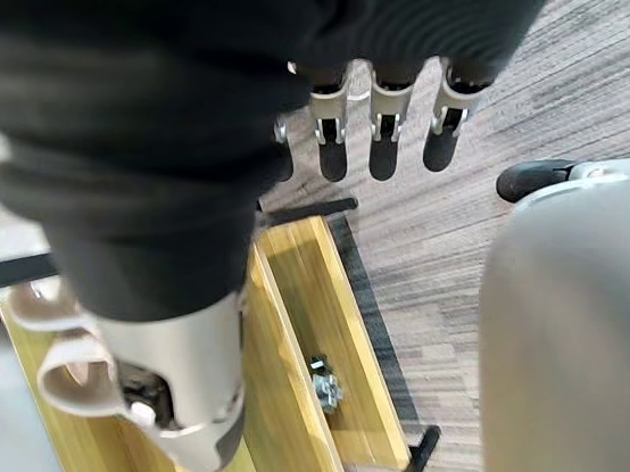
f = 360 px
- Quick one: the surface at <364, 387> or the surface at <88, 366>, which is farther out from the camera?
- The surface at <364, 387>
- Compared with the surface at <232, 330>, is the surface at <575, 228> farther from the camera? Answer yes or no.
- Yes
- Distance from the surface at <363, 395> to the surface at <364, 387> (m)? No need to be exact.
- About 0.02 m
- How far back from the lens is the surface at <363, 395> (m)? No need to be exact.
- About 0.72 m
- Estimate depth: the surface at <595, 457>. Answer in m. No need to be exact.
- About 0.11 m
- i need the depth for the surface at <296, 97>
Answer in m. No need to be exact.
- About 0.06 m
